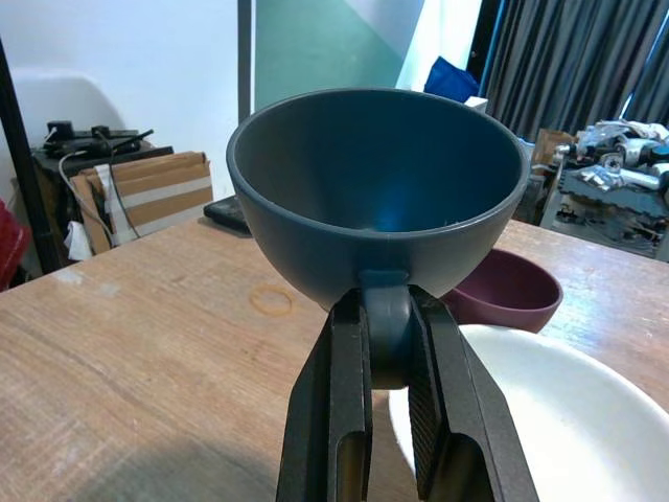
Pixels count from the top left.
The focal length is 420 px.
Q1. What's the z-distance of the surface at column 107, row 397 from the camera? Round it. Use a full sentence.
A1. The distance between the lens and the surface at column 107, row 397 is 25 cm.

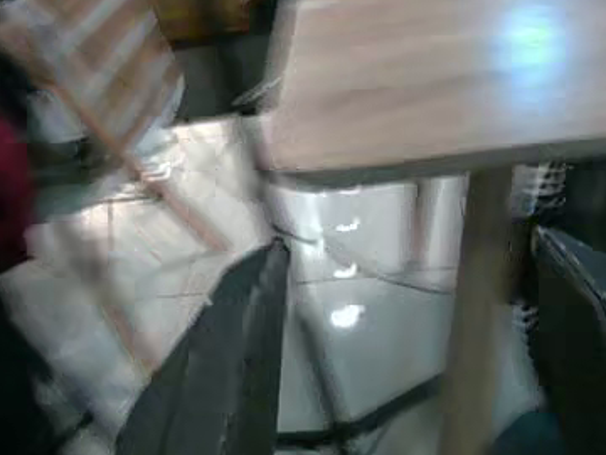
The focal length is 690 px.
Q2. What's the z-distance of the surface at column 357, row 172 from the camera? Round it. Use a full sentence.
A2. The distance between the lens and the surface at column 357, row 172 is 36 cm.

